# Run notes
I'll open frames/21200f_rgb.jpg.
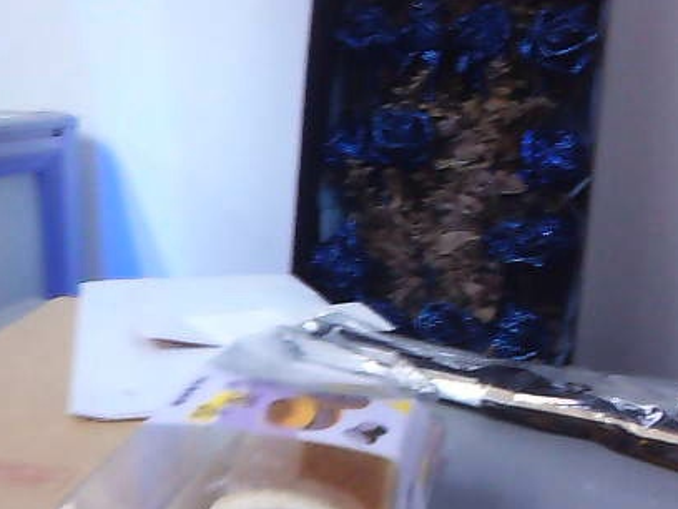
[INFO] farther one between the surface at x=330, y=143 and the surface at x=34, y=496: The surface at x=330, y=143
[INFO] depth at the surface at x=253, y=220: 0.746 m
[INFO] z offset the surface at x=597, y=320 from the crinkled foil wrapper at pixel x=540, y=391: 0.333 m
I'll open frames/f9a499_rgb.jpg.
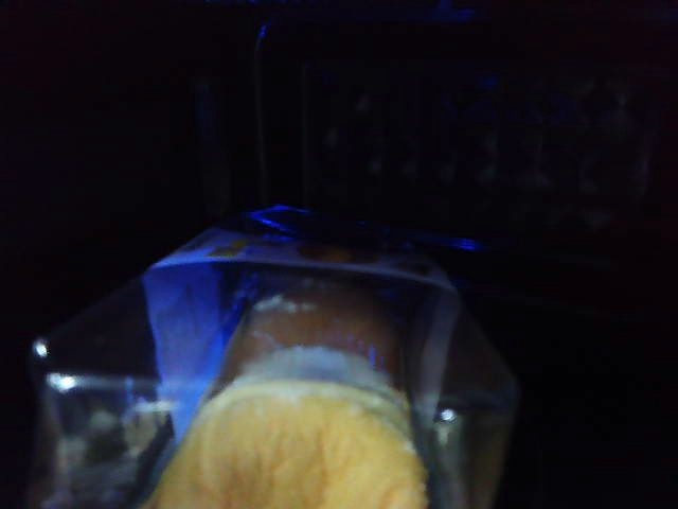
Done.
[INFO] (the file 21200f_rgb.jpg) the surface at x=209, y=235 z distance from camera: 0.764 m
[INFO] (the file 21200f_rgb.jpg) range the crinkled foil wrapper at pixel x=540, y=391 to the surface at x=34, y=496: 0.210 m
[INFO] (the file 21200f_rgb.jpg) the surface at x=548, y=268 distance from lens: 0.542 m
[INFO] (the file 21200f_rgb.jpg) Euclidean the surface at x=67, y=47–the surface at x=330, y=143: 0.350 m
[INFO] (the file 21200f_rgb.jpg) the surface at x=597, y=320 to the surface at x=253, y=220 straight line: 0.328 m
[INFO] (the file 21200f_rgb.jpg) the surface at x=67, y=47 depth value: 0.769 m
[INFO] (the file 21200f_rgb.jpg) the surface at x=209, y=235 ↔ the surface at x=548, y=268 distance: 0.357 m
